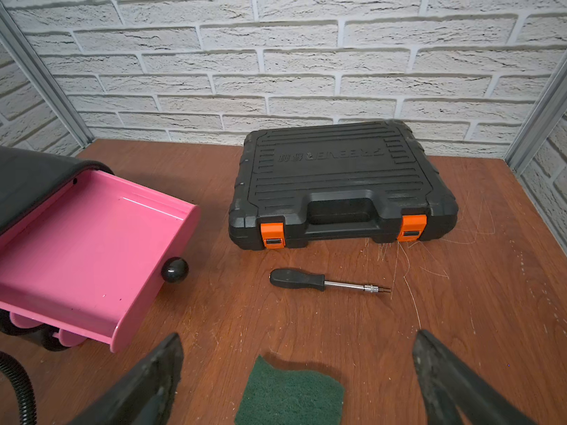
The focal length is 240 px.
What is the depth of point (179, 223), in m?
0.340
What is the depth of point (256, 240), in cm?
39.2
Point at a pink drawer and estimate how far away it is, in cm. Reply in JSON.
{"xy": [80, 251], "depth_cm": 29.3}
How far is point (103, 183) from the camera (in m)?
0.335
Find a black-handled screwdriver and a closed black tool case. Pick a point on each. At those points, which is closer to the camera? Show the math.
Black-handled screwdriver: pixel (324, 283), depth ~ 36.8 cm
Closed black tool case: pixel (339, 185), depth ~ 41.1 cm
Depths: 36.8 < 41.1
Answer: black-handled screwdriver
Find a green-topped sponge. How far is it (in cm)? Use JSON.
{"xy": [290, 394], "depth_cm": 27.3}
